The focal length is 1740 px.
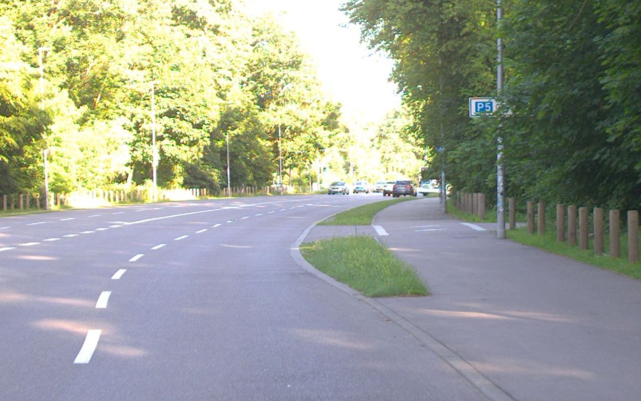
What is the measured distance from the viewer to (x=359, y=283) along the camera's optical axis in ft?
79.6

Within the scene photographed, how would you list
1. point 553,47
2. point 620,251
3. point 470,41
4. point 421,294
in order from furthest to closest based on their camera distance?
point 470,41 → point 553,47 → point 620,251 → point 421,294

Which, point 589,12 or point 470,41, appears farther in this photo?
point 470,41

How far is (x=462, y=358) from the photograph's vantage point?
14.5m

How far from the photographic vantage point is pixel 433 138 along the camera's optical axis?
255 feet

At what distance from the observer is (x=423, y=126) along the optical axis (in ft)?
245

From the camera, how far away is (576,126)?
35.8 m

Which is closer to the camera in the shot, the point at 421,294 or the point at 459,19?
the point at 421,294

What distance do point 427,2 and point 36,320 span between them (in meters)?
43.2

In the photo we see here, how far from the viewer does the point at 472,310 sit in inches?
734

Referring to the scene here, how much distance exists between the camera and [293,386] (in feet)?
41.6

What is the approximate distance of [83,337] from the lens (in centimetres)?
1628

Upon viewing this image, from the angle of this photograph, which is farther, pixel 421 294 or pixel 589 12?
pixel 589 12

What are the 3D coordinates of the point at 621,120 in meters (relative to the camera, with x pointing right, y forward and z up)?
(5.80, 33.49, 1.54)

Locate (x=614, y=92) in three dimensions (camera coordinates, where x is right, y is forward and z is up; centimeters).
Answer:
(588, 3475, 215)

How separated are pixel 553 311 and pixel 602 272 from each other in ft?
21.4

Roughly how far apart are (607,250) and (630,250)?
1.67 metres

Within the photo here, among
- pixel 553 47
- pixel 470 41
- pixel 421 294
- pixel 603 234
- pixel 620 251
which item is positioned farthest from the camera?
pixel 470 41

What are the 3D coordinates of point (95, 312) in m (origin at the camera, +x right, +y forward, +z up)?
(-2.46, 18.98, -1.21)

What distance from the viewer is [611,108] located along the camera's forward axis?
3425 cm

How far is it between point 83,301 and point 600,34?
58.2ft

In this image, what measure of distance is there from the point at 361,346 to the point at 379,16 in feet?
177

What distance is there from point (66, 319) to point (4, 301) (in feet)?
8.17
